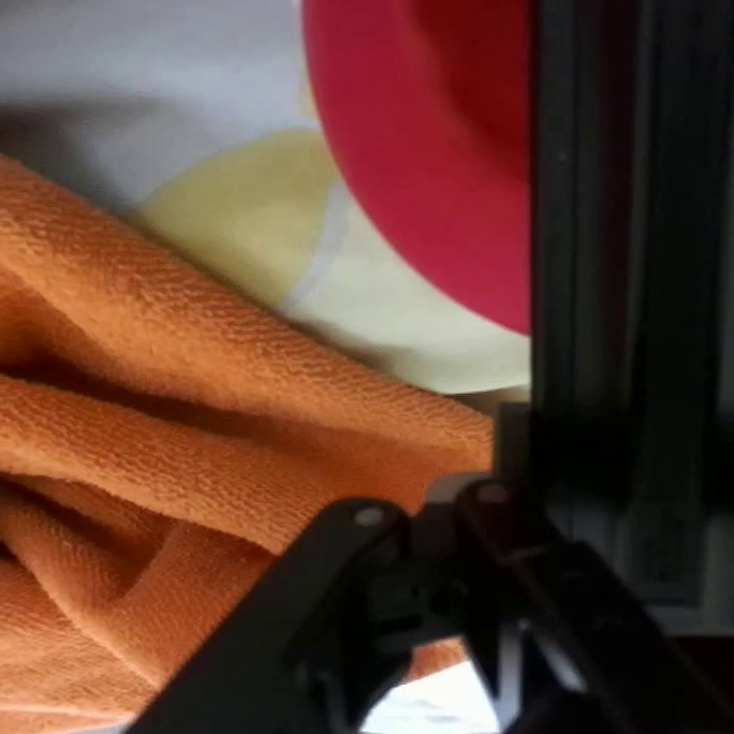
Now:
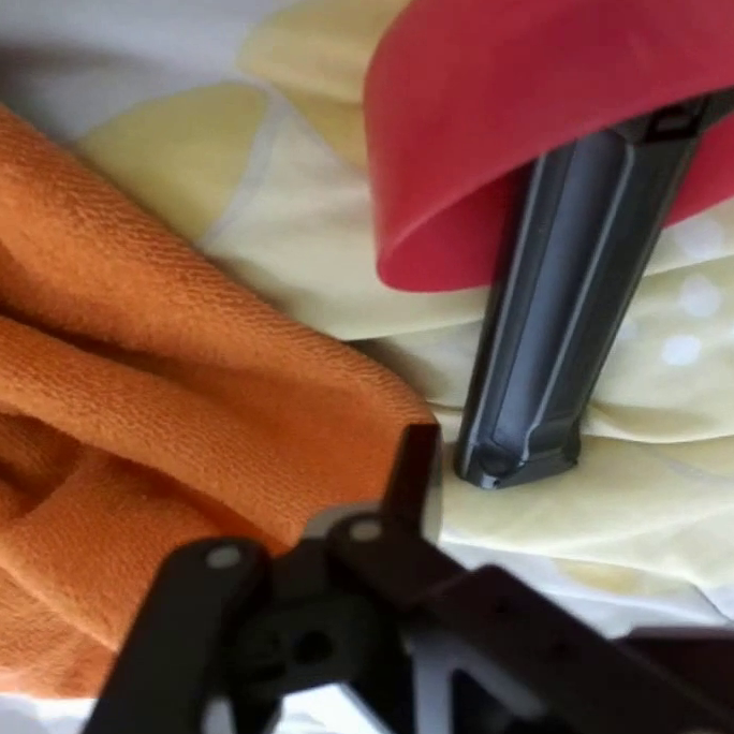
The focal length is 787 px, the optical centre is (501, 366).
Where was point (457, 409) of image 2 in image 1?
hidden
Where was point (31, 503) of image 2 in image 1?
[130, 578]
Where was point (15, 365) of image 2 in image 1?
[97, 450]
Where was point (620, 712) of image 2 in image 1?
on the gripper
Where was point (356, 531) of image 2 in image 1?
on the gripper
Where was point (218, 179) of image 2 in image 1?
[295, 240]
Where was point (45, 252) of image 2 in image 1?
[114, 336]
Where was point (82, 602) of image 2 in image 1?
hidden
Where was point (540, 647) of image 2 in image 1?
on the gripper
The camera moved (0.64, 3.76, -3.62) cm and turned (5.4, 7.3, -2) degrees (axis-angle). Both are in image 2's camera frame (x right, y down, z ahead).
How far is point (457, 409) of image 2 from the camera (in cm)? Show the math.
Match in image 1: hidden, so can't triangulate
Estimated depth ≈ 30.5 cm
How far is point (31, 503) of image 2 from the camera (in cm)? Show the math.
Match in image 1: (130, 578)
Lens distortion: small
With the camera's turn undone = (130, 578) rotated by (-5.4, -7.3, 2) degrees = (-25, 663)
Disparity in y = 663 - 503 = 160 px
Pixels from centre = 663 - 366 = 297 px
Depth = (focal length * move down - pixels from centre * move ahead) / disparity = (787 * 3.76 - 297 * (-3.62)) / 160 = (2959.12 - (-1075.14)) / 160 = 4034.26 / 160 = 25.2 cm
